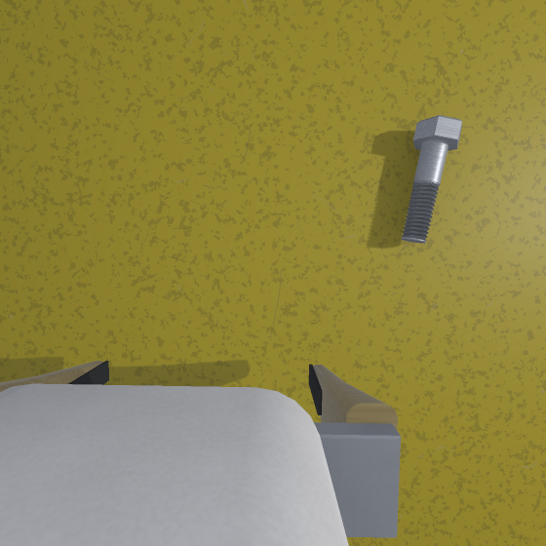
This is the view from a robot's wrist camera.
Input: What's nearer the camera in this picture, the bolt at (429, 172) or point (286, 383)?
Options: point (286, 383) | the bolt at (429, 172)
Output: the bolt at (429, 172)
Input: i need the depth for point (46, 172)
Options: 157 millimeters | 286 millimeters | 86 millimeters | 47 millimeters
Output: 157 millimeters
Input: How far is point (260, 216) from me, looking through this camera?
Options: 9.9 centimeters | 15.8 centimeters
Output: 15.8 centimeters
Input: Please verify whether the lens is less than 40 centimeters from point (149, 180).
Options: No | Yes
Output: Yes
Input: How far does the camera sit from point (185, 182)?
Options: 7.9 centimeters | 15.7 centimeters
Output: 15.7 centimeters
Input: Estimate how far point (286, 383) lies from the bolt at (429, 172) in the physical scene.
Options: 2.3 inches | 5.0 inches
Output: 5.0 inches
